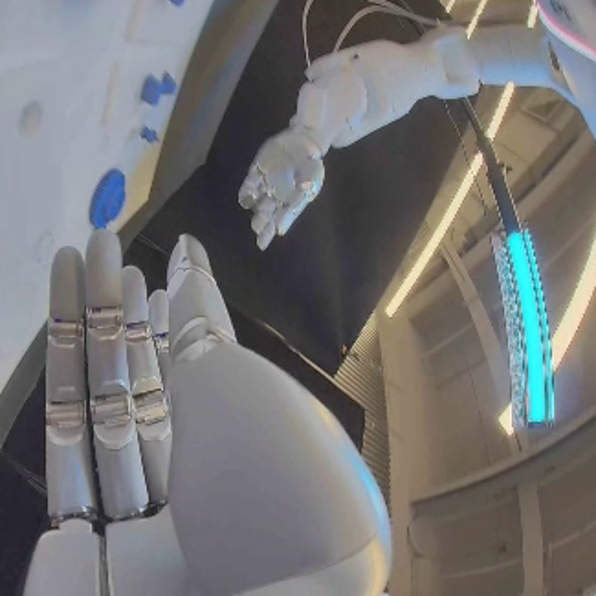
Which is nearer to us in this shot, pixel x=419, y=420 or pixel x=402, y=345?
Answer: Between pixel x=419, y=420 and pixel x=402, y=345, the one more in the foreground is pixel x=419, y=420.
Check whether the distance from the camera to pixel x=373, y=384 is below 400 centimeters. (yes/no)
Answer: yes
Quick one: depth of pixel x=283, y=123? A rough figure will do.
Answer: In this image, the depth of pixel x=283, y=123 is roughly 66 centimeters.
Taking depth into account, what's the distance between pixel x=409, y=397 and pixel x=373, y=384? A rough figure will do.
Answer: The straight-line distance between pixel x=409, y=397 and pixel x=373, y=384 is 64 centimeters.
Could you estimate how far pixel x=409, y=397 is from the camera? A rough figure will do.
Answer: The depth of pixel x=409, y=397 is 214 centimeters.
